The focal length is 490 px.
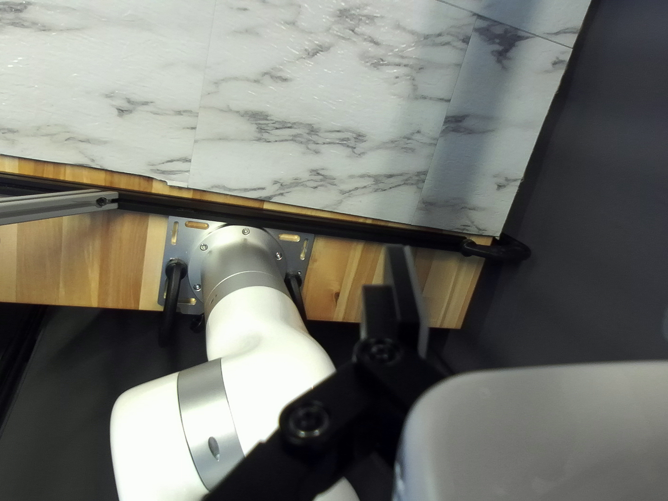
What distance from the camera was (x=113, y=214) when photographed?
57.7 cm

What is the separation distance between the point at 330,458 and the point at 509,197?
68.8 centimetres

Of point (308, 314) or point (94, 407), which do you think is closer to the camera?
point (308, 314)

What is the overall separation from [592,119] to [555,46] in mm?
109

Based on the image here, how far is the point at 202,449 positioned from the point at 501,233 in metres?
0.558

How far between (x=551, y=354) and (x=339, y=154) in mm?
399

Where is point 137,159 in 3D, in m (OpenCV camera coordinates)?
(-0.222, -0.103, 0.555)

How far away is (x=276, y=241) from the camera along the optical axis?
60.6 cm

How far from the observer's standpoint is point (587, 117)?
2.145 ft

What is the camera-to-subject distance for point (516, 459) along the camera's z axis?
0.066 m

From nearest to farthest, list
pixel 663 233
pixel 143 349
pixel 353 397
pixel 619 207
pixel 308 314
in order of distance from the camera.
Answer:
pixel 353 397
pixel 663 233
pixel 619 207
pixel 308 314
pixel 143 349

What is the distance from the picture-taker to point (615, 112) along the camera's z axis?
0.618 meters

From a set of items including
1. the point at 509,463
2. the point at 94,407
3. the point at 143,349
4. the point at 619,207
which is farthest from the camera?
the point at 143,349

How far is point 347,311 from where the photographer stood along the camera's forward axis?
2.331 feet

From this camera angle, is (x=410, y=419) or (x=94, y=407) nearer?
(x=410, y=419)

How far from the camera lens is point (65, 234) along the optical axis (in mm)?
571

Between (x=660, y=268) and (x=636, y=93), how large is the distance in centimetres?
21.8

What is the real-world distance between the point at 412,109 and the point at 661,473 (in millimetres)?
603

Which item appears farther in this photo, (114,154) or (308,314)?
(308,314)

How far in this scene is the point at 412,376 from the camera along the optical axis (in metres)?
0.097

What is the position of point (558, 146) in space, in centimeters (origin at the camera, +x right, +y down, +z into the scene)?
(31.8, -14.8, 69.1)

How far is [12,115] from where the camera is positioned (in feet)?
1.654

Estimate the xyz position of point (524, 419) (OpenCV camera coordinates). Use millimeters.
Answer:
(28, 25, 71)
